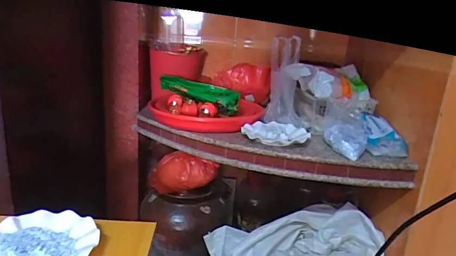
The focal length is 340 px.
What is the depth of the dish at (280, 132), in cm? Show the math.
Edges: (240, 129), (310, 137)
Real size ~ 19.4 cm
Size in pixels = sqrt((310 - 240)**2 + (137 - 129)**2) = 70 px
Depth = focal length * real size / size in pixels = 340 * 19.4 / 70 = 94.2 cm
